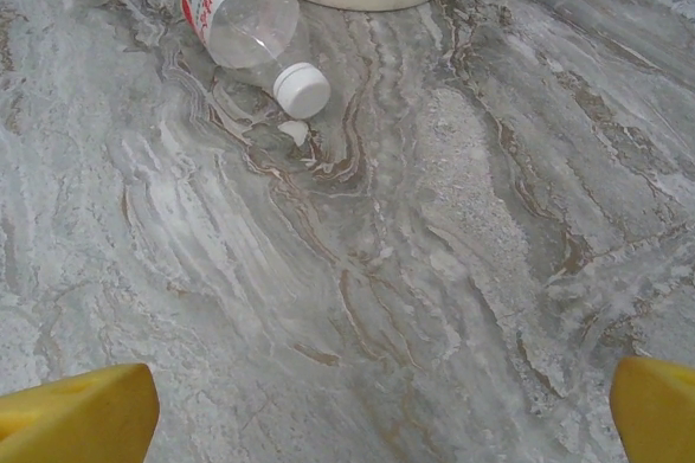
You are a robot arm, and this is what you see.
**Sideways adjustment for the white cap located at (301, 87)? In mm, please. No need to be exact. Write numbers in words.**
Forty-six millimetres left.

**Estimate the straight-line distance from the gripper tips to the bottle located at (238, 4). In mm, please. No need to be exact. Write numbers in words.**
Two hundred fifty-eight millimetres.

**How far does the hand have to reach forward to get level with the white cap located at (301, 87)? In mm, please. No need to be exact. Write numbers in words.**
Two hundred five millimetres.

**Based on the wrist camera, what up or down move of the end effector aligns it with the white cap located at (301, 87)? In mm, please. No need to be exact. Write numbers in words.**
Twenty-one millimetres up.

